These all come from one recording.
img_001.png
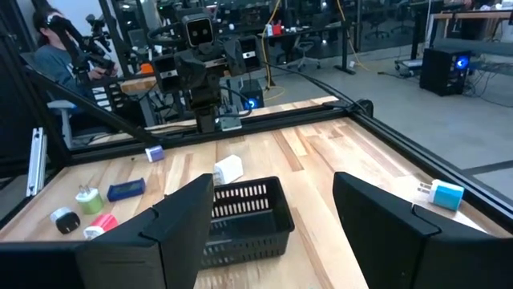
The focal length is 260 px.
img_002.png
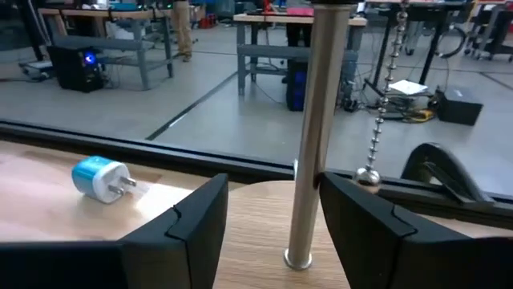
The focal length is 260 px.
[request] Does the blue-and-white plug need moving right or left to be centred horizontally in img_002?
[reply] right
